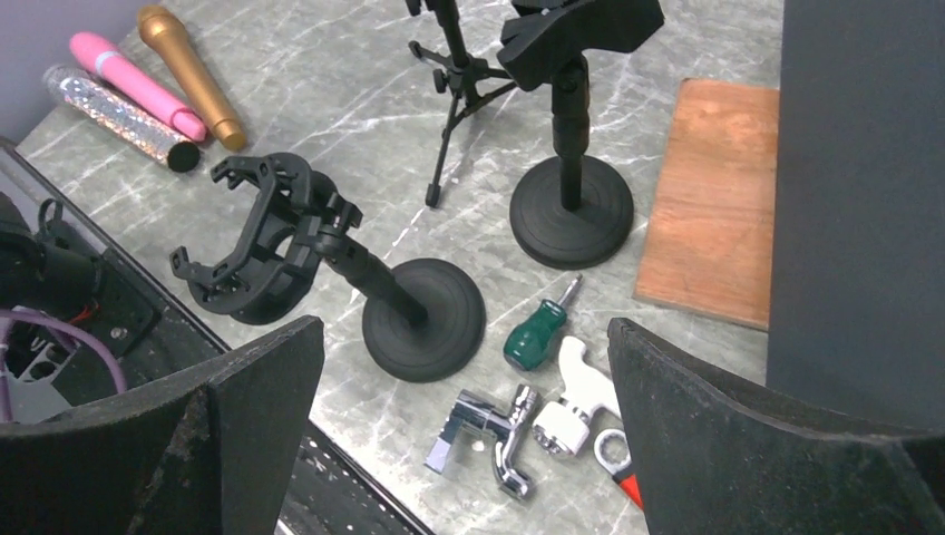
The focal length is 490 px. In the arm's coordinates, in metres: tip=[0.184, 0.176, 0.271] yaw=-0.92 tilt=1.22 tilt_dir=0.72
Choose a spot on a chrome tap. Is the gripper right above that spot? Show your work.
Chrome tap: at (474, 415)
Spot straight below the gripper: (533, 394)
Error right in the image ≈ -0.045 m
Error up in the image ≈ -0.016 m
Image right, in the arm's axes = (cos(yaw), sin(yaw)) = (cos(-0.92), sin(-0.92)) = (0.606, -0.796)
Image up, in the arm's axes = (-sin(yaw), cos(yaw)) = (0.796, 0.606)
Move = error right × image right + error up × image up = -0.045 × (0.606, -0.796) + (-0.016) × (0.796, 0.606) = (-0.040, 0.026) m
New position = tip + move = (0.184, 0.176) + (-0.040, 0.026) = (0.144, 0.202) m
Distance to move = √((-0.040)² + 0.026²) = 0.048 m
Lined up (within 0.02 m)? 0.048 ≥ 0.02, so no
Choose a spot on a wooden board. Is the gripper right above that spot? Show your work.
Wooden board: at (703, 275)
Spot straight below the gripper: (533, 394)
Error right in the image ≈ 0.140 m
Error up in the image ≈ 0.092 m
Image right, in the arm's axes = (cos(yaw), sin(yaw)) = (cos(-0.92), sin(-0.92)) = (0.606, -0.796)
Image up, in the arm's axes = (-sin(yaw), cos(yaw)) = (0.796, 0.606)
Move = error right × image right + error up × image up = 0.140 × (0.606, -0.796) + 0.092 × (0.796, 0.606) = (0.158, -0.056) m
New position = tip + move = (0.184, 0.176) + (0.158, -0.056) = (0.342, 0.120) m
Distance to move = √(0.158² + (-0.056)²) = 0.168 m
Lined up (within 0.02 m)? 0.168 ≥ 0.02, so no
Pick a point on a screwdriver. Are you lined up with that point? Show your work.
Screwdriver: at (529, 337)
Spot straight below the gripper: (533, 394)
Error right in the image ≈ -0.001 m
Error up in the image ≈ 0.042 m
Image right, in the arm's axes = (cos(yaw), sin(yaw)) = (cos(-0.92), sin(-0.92)) = (0.606, -0.796)
Image up, in the arm's axes = (-sin(yaw), cos(yaw)) = (0.796, 0.606)
Move = error right × image right + error up × image up = -0.001 × (0.606, -0.796) + 0.042 × (0.796, 0.606) = (0.033, 0.026) m
New position = tip + move = (0.184, 0.176) + (0.033, 0.026) = (0.217, 0.202) m
Distance to move = √(0.033² + 0.026²) = 0.042 m
Lined up (within 0.02 m)? 0.042 ≥ 0.02, so no
